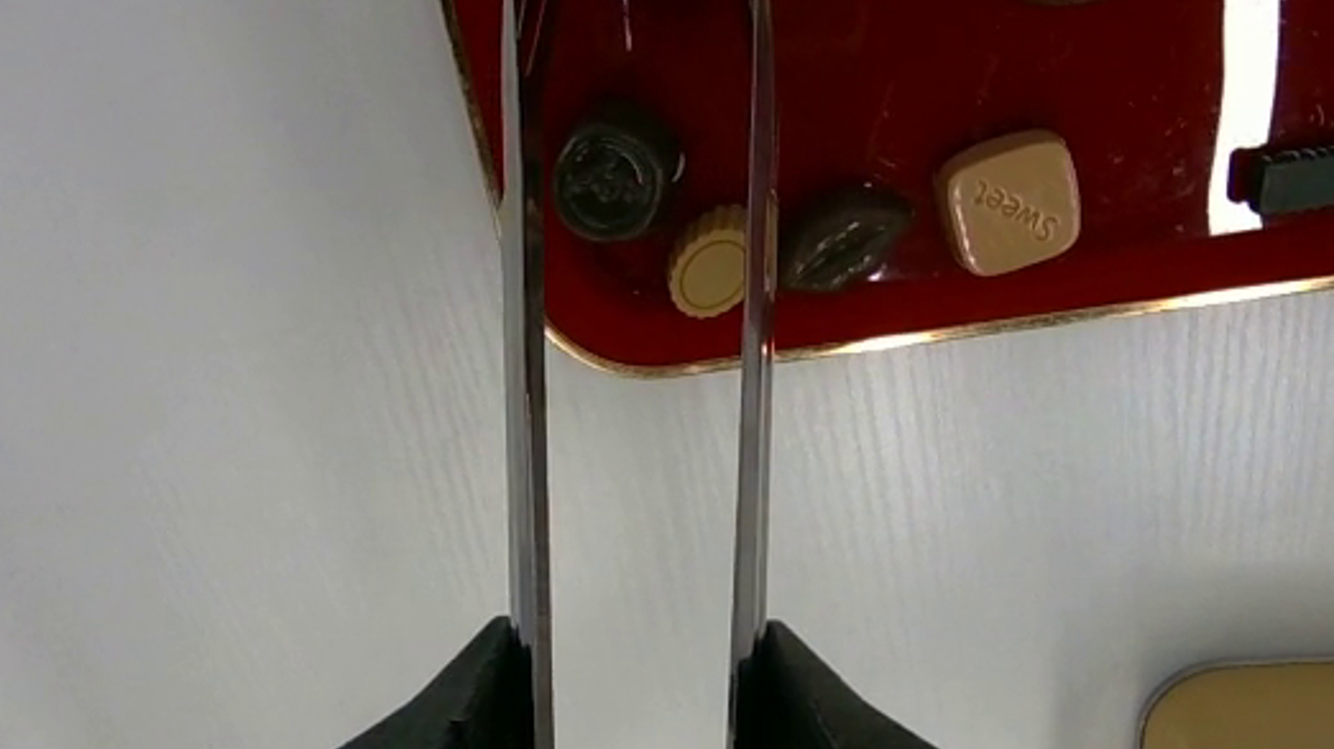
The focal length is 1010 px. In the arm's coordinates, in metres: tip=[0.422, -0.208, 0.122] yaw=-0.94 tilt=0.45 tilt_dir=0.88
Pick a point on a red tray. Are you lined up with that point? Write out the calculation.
Red tray: at (1194, 37)
Where the gripper would land: (690, 410)
Offset right in the image ~ 0.097 m
Offset up in the image ~ 0.083 m
Image right, in the arm's axes = (cos(yaw), sin(yaw)) = (cos(-0.94), sin(-0.94)) = (0.590, -0.808)
Image up, in the arm's axes = (-sin(yaw), cos(yaw)) = (0.808, 0.590)
Move = offset right * image right + offset up * image up = 0.097 * (0.590, -0.808) + 0.083 * (0.808, 0.590) = (0.124, -0.029) m
New position = tip + move = (0.422, -0.208) + (0.124, -0.029) = (0.546, -0.237) m
Length of the move = sqrt(0.124**2 + (-0.029)**2) = 0.127 m
Lined up (within 0.02 m)? 0.127 >= 0.02, so no
